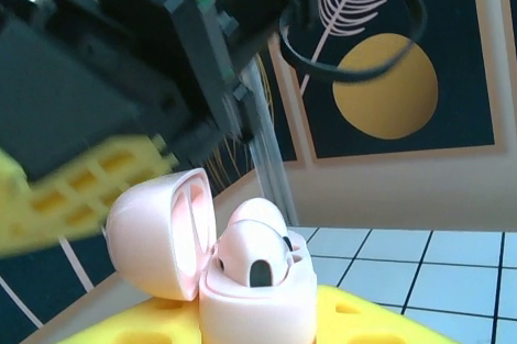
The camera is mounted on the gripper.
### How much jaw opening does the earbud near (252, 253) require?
1.3 cm.

